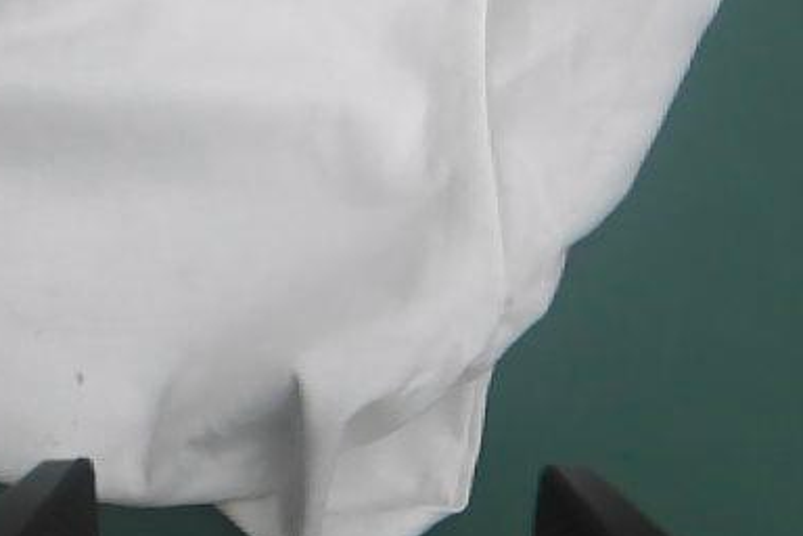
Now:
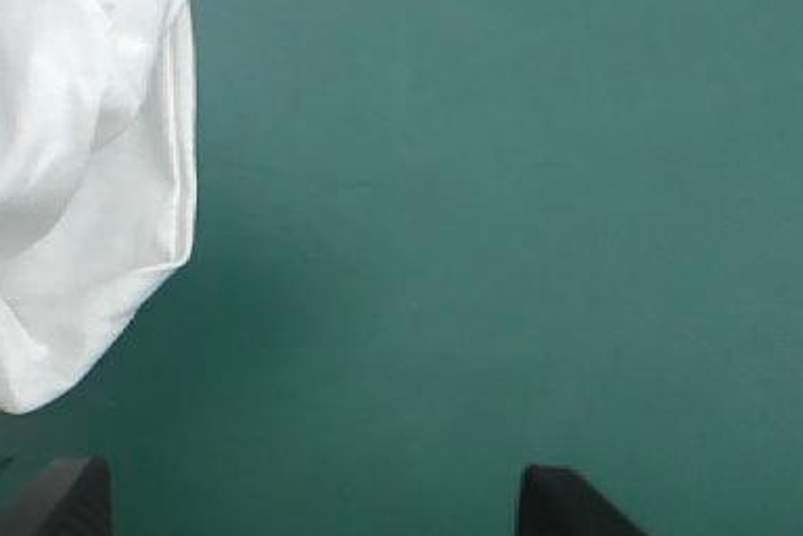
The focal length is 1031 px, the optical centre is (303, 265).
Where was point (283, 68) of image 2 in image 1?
[565, 350]
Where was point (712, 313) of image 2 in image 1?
out of view
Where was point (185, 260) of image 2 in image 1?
[461, 508]
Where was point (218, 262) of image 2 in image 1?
[487, 510]
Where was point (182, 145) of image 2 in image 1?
[474, 406]
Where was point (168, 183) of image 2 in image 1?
[456, 438]
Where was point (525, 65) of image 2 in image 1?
[787, 378]
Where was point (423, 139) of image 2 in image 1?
[685, 429]
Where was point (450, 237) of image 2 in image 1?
[702, 523]
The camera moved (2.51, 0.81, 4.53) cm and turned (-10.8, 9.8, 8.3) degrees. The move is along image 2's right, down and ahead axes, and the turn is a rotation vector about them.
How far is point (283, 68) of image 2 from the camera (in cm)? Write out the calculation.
Same point in image 1: (565, 350)
Lens distortion: small
Without the rotation = (565, 350) rotated by (10.8, -9.8, -8.3) degrees = (380, 130)
Shift in x = 380 - 283 = 97 px
Pixels from centre = 380 - 303 = 77 px
Depth = (focal length * move right - pixels from centre * move ahead) / shift = (1031 * 2.51 - 77 * 4.53) / 97 = (2587.81 - 348.81) / 97 = 2239 / 97 = 23.1 cm
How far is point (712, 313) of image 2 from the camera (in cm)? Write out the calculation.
Same point in image 1: out of view, so can't triangulate
Depth ≈ 25.6 cm
